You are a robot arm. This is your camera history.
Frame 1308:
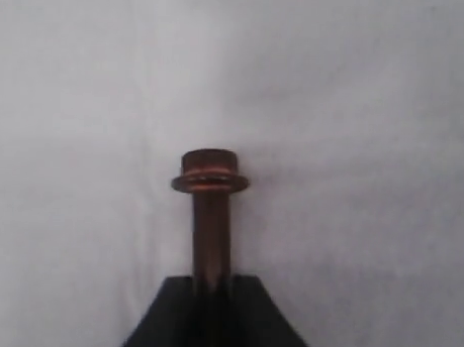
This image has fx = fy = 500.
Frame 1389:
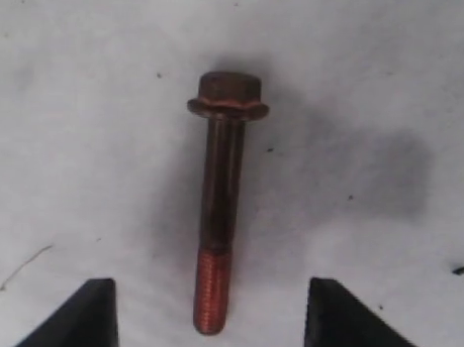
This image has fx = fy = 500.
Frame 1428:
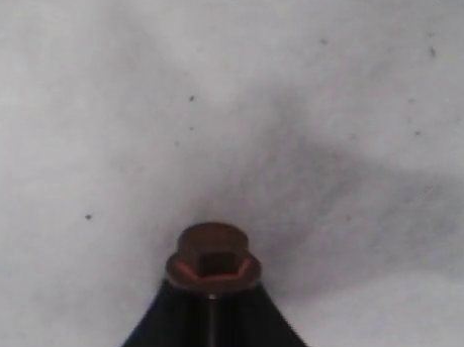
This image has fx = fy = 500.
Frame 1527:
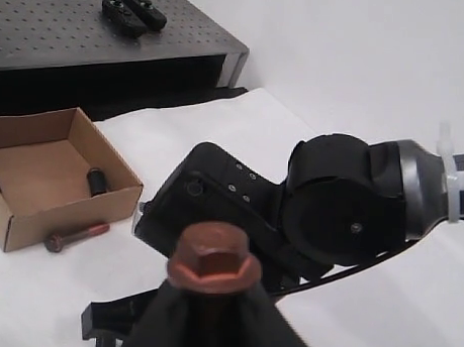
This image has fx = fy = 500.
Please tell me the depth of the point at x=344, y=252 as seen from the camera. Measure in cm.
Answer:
30
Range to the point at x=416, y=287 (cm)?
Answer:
68
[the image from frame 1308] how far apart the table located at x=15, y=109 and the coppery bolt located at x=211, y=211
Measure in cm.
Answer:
8
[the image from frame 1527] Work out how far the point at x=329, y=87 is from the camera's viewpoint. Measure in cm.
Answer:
87
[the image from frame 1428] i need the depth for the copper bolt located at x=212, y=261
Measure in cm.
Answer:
10
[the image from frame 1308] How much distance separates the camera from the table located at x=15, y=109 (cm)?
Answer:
16
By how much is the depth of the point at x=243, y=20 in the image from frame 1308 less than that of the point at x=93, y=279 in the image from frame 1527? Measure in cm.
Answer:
33
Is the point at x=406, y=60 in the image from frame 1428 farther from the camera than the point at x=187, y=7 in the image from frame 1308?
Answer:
no
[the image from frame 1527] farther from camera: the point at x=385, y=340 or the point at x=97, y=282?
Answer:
point at x=385, y=340
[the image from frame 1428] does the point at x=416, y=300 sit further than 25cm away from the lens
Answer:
no
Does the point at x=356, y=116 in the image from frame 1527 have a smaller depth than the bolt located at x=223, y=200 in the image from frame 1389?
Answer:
no
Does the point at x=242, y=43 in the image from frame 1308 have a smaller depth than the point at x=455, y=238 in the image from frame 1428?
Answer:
no
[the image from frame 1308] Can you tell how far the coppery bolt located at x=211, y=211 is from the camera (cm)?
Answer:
12
